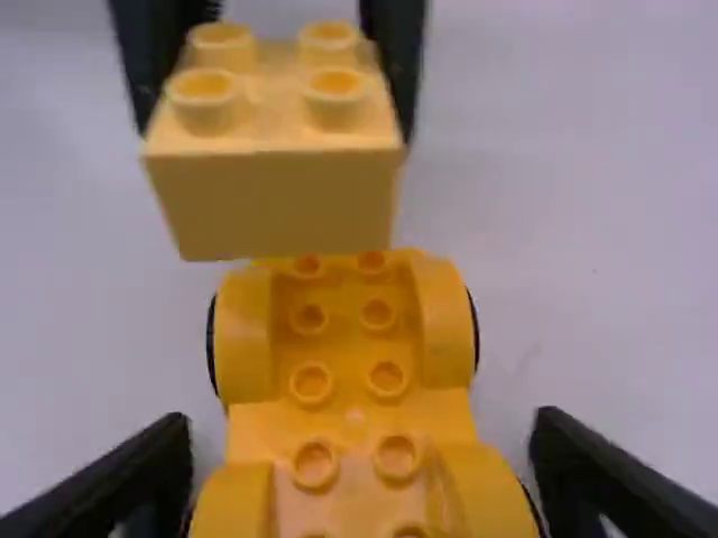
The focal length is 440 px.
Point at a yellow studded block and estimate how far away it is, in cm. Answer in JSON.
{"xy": [275, 148], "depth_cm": 5.3}
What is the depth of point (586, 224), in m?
0.158
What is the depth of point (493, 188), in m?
0.169
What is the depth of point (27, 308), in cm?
13.1
